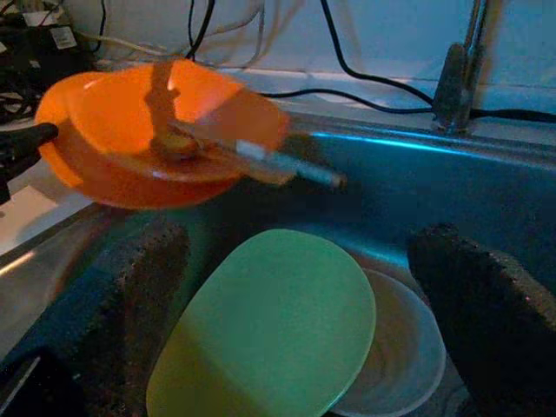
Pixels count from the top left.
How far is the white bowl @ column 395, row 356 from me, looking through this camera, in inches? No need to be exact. Its depth is about 12in.
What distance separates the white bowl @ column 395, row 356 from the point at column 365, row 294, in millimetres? roughly 77mm
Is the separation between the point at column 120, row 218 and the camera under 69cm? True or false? true
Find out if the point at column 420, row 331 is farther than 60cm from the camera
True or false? false
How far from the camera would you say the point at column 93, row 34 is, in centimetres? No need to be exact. Maybe 66cm.
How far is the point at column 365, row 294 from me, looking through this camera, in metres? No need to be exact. 0.29m from the camera.
